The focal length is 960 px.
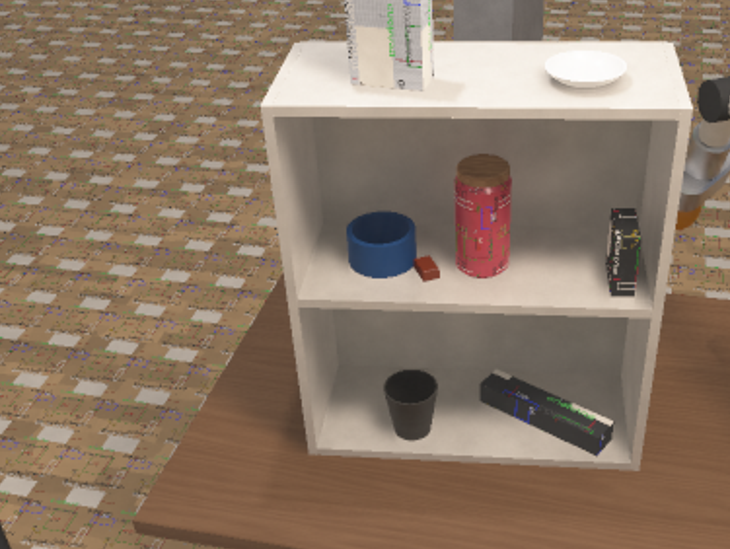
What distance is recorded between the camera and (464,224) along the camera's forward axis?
1.210 metres

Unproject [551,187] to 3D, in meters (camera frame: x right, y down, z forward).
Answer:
(0.255, -0.118, 1.308)

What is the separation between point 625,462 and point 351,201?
0.531 meters

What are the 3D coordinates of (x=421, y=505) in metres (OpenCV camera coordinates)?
(0.077, 0.314, 1.294)

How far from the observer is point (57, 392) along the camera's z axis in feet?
8.553

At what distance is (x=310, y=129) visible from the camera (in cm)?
129.3

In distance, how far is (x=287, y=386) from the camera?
152.3 centimetres

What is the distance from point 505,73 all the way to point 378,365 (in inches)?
22.35

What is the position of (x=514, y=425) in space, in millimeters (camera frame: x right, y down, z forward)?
(220, 221, 1394)

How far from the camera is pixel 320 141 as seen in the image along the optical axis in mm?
1321

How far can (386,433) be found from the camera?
1.399 metres

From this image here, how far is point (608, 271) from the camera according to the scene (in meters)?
1.225

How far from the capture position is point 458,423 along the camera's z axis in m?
1.406

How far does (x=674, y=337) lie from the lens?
1.560 m
